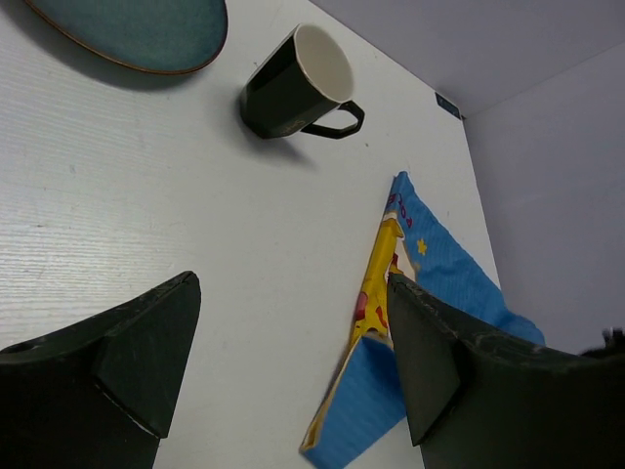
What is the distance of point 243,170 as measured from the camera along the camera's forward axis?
16.05 inches

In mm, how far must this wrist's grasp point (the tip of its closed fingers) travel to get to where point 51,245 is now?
216

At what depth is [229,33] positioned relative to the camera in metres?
0.45

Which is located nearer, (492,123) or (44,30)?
(44,30)

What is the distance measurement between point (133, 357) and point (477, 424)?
0.257 feet

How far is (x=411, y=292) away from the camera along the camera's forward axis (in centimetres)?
11.7

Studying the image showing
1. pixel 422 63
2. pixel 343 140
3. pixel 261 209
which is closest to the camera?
pixel 261 209

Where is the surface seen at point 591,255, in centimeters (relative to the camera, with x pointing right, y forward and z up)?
(55.0, 72.8, -3.3)

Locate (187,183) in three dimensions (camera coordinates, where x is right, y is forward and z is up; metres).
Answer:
(-0.110, 0.359, 0.052)

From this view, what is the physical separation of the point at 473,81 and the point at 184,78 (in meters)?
0.67

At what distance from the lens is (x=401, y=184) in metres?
0.59

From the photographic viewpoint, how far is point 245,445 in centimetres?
33.1

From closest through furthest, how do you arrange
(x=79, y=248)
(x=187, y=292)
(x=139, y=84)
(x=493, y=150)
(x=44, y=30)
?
1. (x=187, y=292)
2. (x=79, y=248)
3. (x=44, y=30)
4. (x=139, y=84)
5. (x=493, y=150)

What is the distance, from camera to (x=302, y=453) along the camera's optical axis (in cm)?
36.7

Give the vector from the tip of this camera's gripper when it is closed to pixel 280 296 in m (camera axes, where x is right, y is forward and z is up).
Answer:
(-0.020, 0.248, -0.044)

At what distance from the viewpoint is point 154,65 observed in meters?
0.35

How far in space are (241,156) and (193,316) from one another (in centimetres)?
29.3

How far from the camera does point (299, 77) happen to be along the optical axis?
34.4 cm

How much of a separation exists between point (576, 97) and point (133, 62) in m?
0.84

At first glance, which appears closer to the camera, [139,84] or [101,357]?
[101,357]

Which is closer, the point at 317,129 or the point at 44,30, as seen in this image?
the point at 44,30

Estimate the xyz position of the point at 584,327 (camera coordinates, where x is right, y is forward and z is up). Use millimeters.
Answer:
(533, 724, -171)

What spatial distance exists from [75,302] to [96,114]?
0.16 meters

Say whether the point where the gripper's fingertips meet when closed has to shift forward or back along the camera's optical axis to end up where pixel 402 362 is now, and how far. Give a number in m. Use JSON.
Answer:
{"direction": "back", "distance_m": 0.026}

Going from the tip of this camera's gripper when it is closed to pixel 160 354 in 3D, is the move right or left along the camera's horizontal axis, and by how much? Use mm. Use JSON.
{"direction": "left", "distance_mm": 37}

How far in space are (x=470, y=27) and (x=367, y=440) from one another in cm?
67.8

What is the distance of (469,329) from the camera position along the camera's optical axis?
0.09 meters
